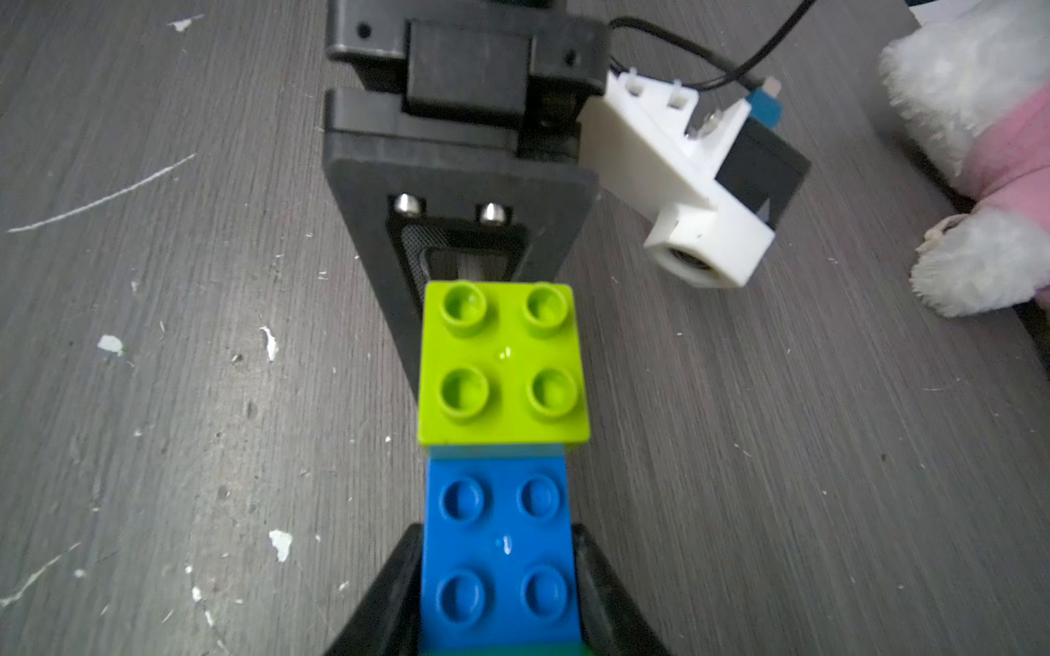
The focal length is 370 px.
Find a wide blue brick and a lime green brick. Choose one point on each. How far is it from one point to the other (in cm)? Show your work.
Wide blue brick: at (497, 595), depth ~ 7.1 cm
Lime green brick: at (501, 372), depth ~ 7.5 cm
Offset in the image plane ~ 4.0 cm
Depth offset = 7.5 - 7.1 = 0.4 cm
Distance = sqrt(offset in the image plane**2 + depth offset**2) = sqrt(4.0**2 + 0.4**2) = 4.0 cm
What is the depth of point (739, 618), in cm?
14.8
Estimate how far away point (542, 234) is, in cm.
9.8
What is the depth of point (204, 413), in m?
0.148
